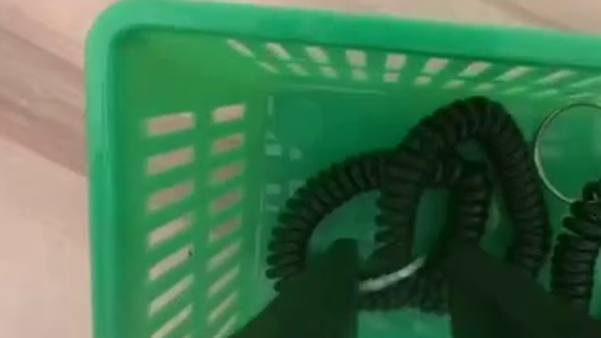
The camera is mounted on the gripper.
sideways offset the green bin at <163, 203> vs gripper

Just about 5 cm left.

